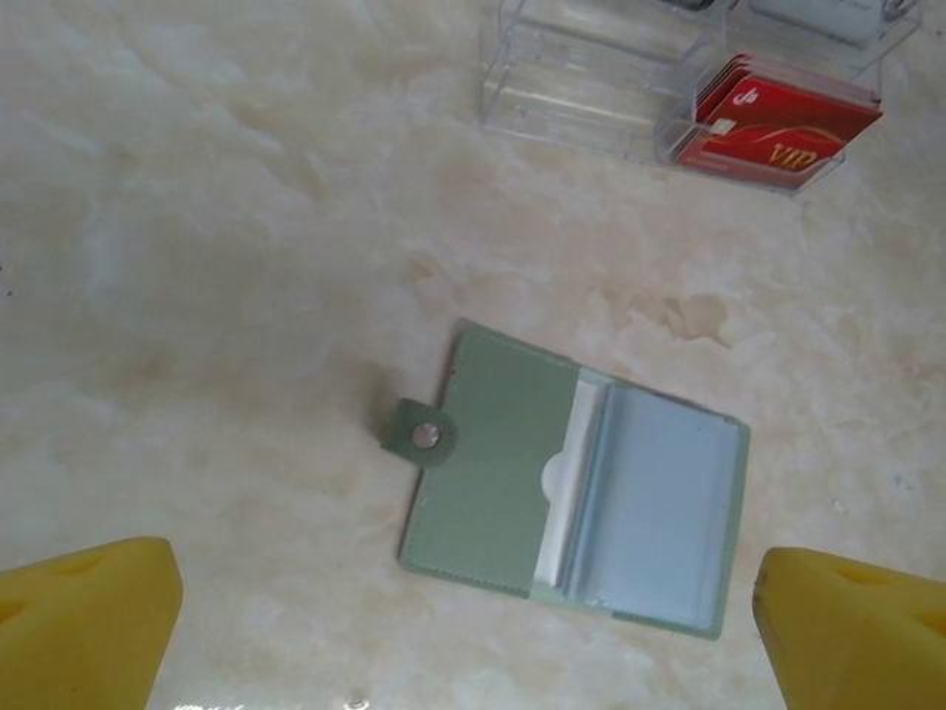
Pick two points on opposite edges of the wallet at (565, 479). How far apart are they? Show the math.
True size ≈ 10.5 cm
Endpoints: (537, 599), (591, 369)
Apparent size = √((591 − 537)² + (599 − 369)²) = 236 px
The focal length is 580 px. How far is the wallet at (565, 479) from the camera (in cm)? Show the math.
Distance = focal length × true size ÷ apparent size = 580 × 10.5 ÷ 236 = 25.8 cm
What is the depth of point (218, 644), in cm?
20.5
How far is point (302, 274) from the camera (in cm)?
23.6
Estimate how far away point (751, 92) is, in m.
0.266
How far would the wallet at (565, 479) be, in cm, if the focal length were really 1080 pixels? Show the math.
Distance = focal length × true size ÷ apparent size = 1080 × 10.5 ÷ 236 = 48.1 cm
